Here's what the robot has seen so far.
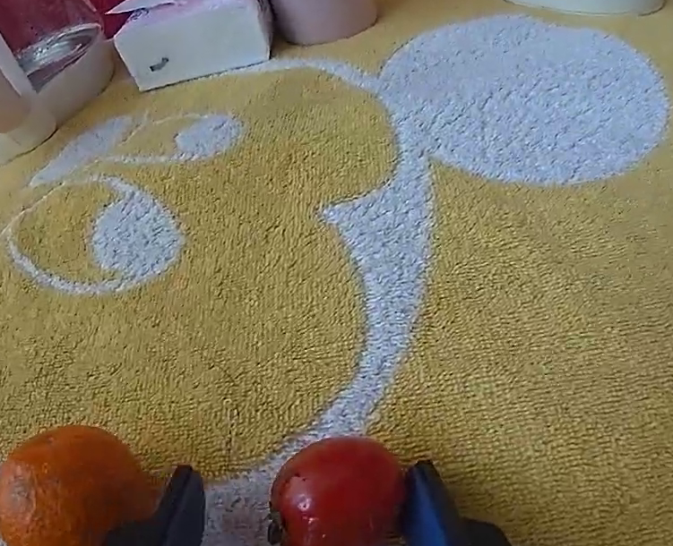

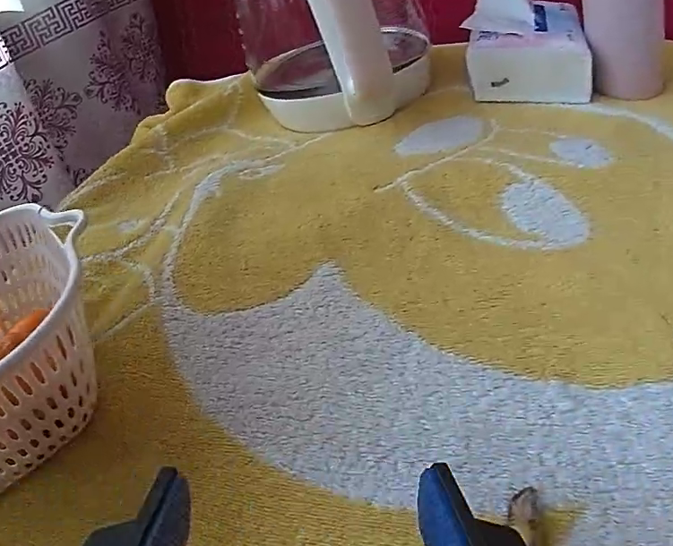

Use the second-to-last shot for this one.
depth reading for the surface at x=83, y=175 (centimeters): 25
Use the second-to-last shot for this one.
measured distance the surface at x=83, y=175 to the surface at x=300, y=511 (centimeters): 22
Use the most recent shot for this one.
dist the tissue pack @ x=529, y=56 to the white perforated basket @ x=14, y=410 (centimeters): 38
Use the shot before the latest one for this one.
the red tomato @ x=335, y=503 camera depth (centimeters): 10
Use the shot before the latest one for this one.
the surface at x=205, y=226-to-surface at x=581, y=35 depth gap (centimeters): 5
